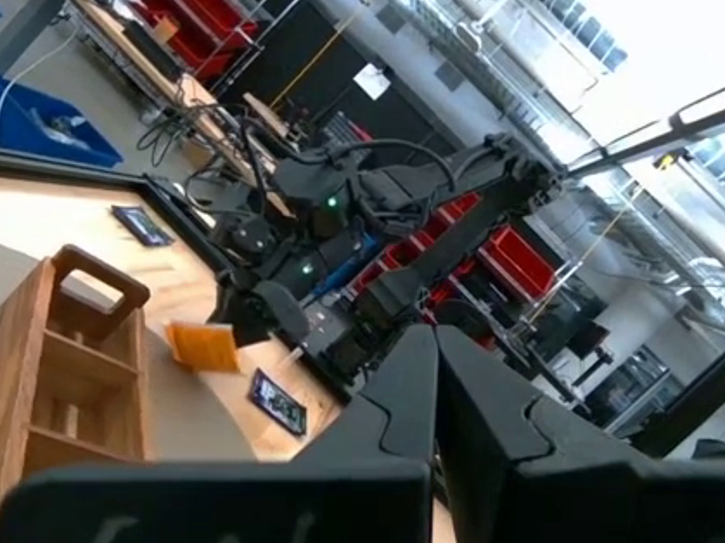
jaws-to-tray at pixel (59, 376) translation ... 207 millimeters left; 127 millimeters down; 194 millimeters forward
